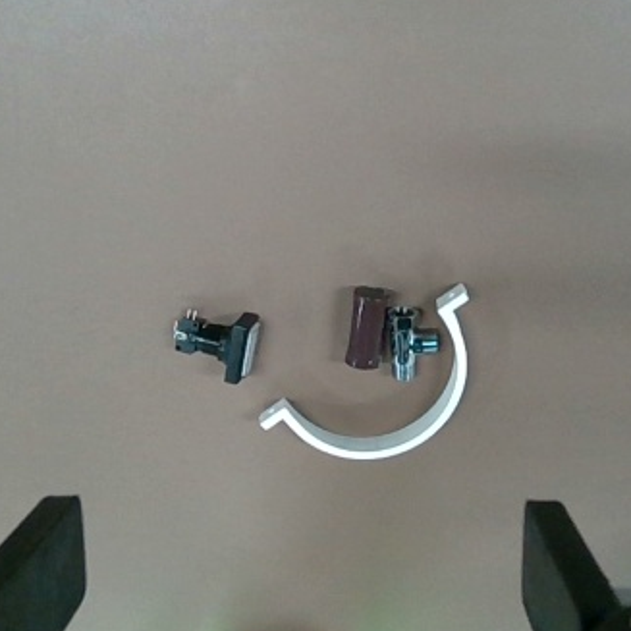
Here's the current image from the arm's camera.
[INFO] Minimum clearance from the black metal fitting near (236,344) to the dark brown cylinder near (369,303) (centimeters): 6.9
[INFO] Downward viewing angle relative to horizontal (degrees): 70
